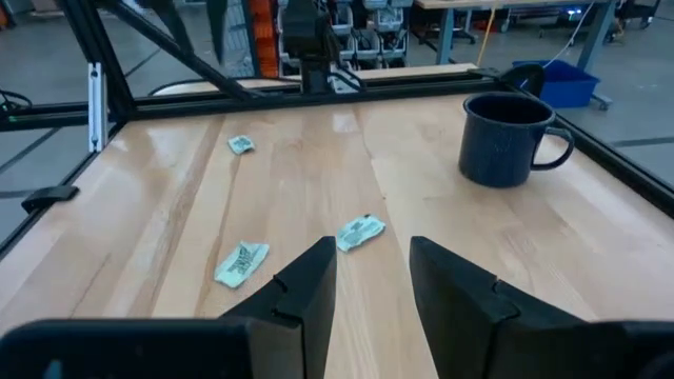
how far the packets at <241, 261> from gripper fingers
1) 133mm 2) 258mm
2) 258mm
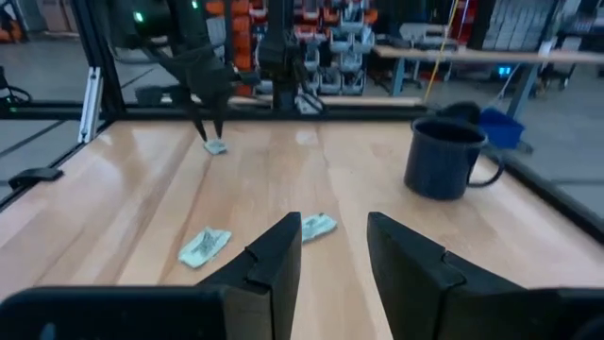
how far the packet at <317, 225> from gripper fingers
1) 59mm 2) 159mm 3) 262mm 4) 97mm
3) 262mm
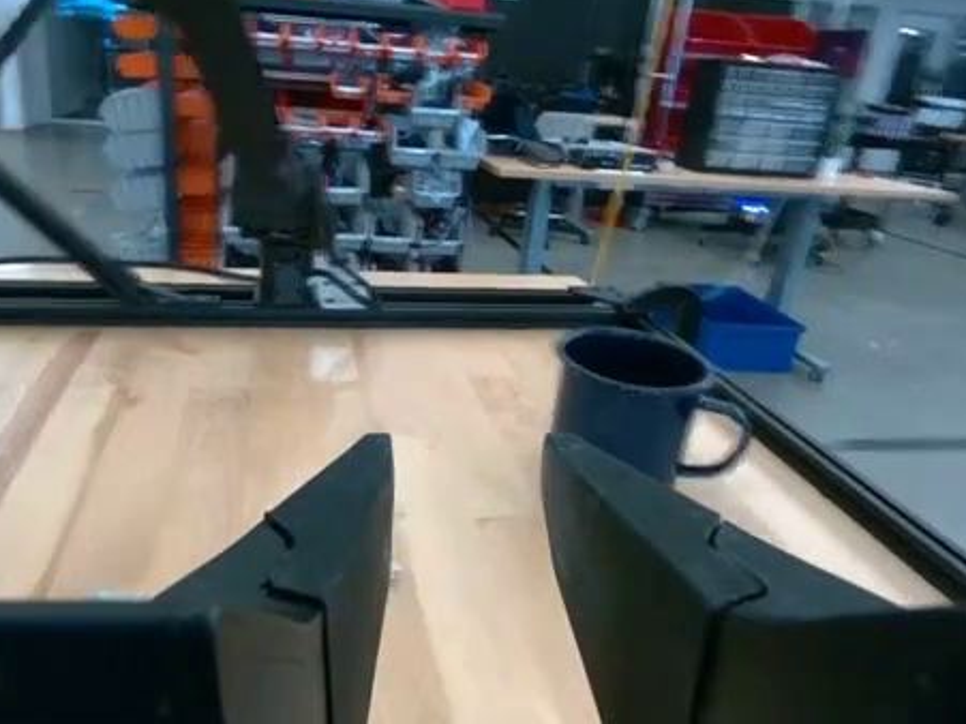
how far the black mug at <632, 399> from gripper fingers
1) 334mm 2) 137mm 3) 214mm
1) 334mm
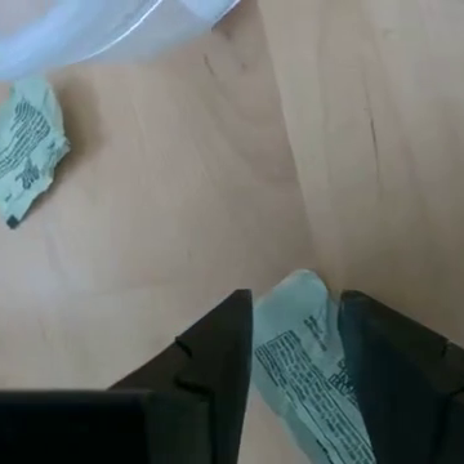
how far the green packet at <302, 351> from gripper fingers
12mm
